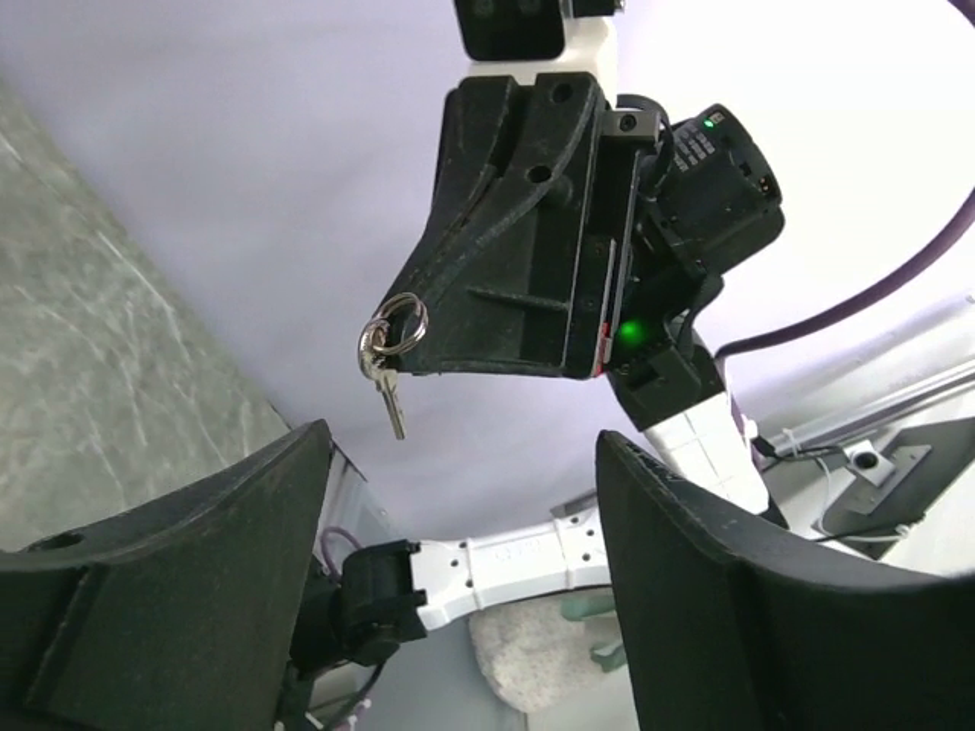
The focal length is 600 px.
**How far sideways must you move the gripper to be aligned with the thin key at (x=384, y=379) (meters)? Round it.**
Should be 0.02 meters to the left.

